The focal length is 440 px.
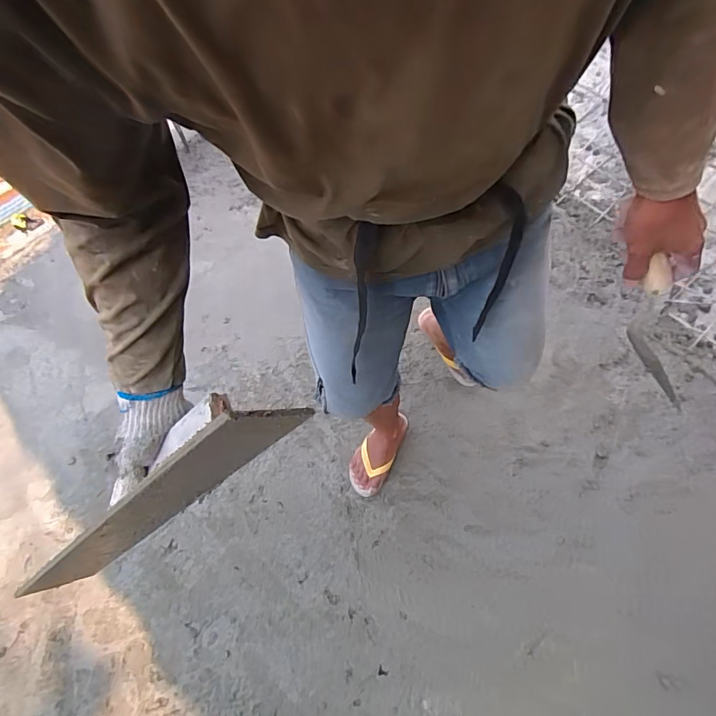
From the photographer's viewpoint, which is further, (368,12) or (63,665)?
(63,665)

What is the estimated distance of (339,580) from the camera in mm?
1104

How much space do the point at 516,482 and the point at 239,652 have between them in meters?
0.85

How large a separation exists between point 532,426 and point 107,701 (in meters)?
1.32

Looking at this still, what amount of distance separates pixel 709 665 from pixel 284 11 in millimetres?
1432

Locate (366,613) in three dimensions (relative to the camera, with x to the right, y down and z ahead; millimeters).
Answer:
(20, 649, 1067)

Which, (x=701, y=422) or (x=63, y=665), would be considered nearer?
(x=63, y=665)

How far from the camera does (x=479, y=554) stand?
112.8 centimetres

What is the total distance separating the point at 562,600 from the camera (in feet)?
3.50

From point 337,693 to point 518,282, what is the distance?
39.58 inches

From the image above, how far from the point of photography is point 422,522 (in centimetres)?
117.2

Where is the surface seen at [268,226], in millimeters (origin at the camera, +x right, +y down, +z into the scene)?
(-110, -156, 554)

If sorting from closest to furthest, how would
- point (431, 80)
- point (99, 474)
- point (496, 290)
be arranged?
point (431, 80)
point (496, 290)
point (99, 474)

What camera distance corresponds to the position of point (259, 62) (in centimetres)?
21.1

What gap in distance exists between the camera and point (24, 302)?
165.4 cm

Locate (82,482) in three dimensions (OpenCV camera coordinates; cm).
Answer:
(-82.0, 37.6, 127.5)

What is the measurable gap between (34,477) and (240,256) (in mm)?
985

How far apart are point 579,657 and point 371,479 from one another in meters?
0.65

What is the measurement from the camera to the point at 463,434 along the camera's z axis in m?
1.29

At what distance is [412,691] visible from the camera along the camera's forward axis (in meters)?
0.98

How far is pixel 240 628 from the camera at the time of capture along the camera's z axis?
106.5 centimetres

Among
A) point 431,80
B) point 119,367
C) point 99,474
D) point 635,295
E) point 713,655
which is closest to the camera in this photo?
point 431,80

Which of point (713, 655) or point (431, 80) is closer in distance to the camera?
point (431, 80)
